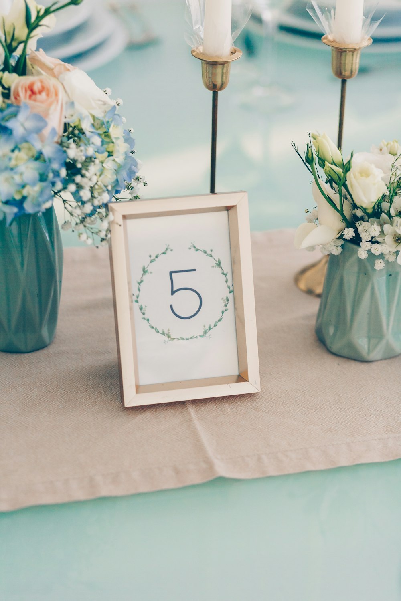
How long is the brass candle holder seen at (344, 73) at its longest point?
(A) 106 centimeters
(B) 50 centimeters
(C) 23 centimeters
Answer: C
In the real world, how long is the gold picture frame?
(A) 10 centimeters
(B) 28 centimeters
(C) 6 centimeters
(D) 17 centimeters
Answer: D
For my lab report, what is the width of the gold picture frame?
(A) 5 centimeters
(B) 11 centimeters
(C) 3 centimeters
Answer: B
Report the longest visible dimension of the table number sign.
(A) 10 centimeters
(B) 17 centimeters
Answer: B
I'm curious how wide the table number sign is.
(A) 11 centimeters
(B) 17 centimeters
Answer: A
